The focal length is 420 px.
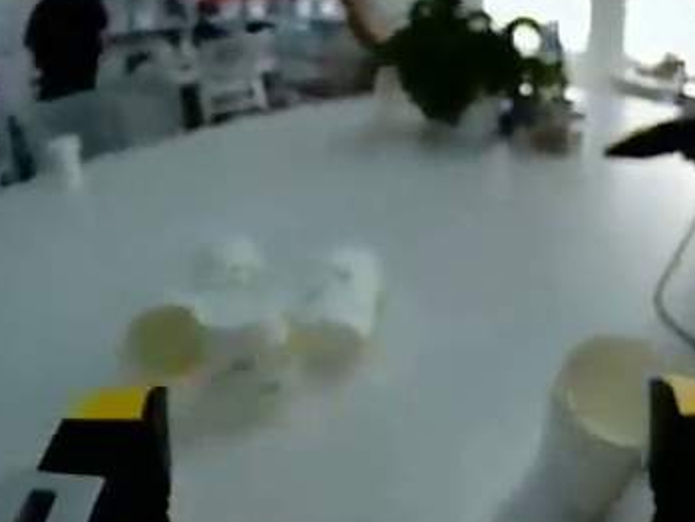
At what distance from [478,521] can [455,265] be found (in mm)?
276

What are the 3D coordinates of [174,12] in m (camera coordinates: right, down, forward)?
(-2.135, -2.791, 4.067)

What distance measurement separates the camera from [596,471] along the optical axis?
151mm

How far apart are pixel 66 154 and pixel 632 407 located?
0.94m

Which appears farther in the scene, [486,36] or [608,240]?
[486,36]

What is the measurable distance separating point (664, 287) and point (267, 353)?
0.39 meters

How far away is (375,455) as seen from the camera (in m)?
0.25

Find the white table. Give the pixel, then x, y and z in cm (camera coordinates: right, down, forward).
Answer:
(494,236), at (17.3, -2.7, 48.1)

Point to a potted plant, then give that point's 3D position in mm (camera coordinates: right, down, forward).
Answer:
(459,60), at (195, -354, 677)

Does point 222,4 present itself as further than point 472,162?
Yes

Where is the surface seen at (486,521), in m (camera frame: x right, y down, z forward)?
(0.071, 0.148, 0.196)

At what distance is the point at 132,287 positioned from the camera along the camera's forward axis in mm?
416

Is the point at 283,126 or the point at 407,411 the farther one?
the point at 283,126

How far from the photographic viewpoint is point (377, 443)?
0.25 m

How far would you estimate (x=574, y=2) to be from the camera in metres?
4.14

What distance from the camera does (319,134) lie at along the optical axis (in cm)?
93.2

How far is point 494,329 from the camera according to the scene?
1.112 feet

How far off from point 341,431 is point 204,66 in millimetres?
2874

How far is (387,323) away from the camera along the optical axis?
1.176 ft
